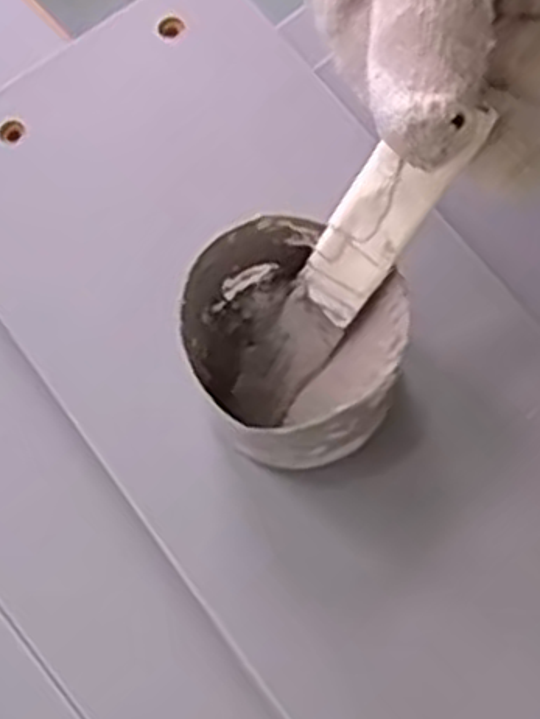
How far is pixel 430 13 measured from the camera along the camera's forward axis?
216 millimetres

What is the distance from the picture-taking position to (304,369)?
28.7 cm

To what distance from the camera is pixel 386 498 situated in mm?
299

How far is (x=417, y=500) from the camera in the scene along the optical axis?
0.298m

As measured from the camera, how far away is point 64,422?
1.118ft

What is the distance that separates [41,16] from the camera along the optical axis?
1.175m

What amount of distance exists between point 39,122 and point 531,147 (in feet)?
0.559

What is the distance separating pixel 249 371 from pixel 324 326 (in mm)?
27

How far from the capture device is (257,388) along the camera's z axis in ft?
0.963

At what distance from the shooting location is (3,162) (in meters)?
0.341

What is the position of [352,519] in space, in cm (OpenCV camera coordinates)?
(2.4, 4.6, 29.9)

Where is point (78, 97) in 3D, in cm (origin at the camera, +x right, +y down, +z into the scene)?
(-6.3, -8.7, 34.7)

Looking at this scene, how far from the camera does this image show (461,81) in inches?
8.75

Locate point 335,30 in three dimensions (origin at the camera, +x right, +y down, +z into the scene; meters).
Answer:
(0.016, -0.079, 0.249)
